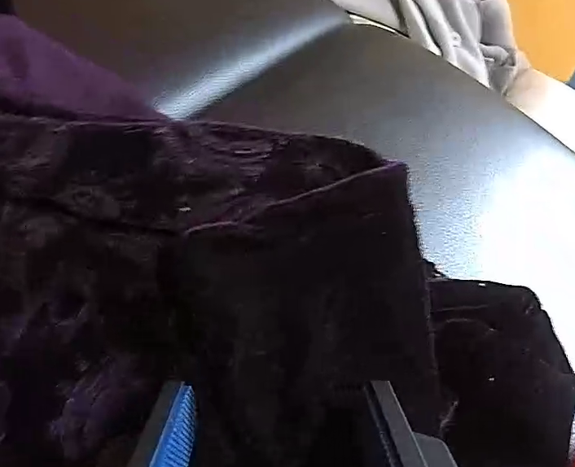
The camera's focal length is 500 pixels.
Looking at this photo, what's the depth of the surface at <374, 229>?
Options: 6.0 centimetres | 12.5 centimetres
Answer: 12.5 centimetres
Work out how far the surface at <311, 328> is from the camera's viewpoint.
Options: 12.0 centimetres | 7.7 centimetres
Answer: 12.0 centimetres
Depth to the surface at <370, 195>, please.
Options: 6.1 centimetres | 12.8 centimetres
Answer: 12.8 centimetres
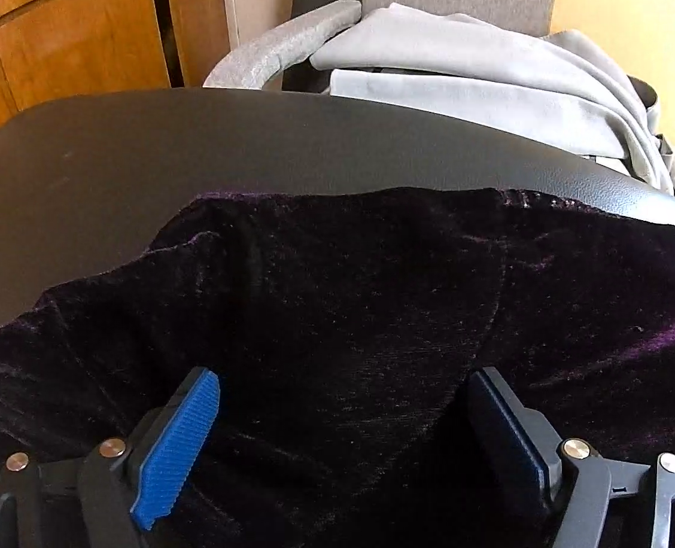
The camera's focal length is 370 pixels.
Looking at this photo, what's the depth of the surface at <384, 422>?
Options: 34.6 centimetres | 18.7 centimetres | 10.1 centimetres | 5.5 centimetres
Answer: 10.1 centimetres
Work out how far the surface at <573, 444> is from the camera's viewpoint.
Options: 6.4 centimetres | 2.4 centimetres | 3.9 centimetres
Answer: 6.4 centimetres
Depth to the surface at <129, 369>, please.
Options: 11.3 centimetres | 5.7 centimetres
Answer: 11.3 centimetres
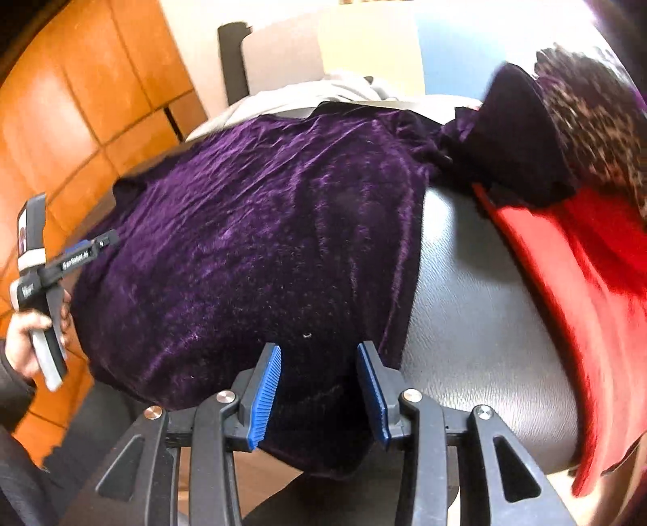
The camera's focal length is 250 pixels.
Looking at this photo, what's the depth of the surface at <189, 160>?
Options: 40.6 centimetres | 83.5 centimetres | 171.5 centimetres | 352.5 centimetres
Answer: 40.6 centimetres
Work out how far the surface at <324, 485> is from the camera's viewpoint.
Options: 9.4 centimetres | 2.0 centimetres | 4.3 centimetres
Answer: 9.4 centimetres
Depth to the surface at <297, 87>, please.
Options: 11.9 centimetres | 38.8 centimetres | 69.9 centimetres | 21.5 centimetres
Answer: 69.9 centimetres
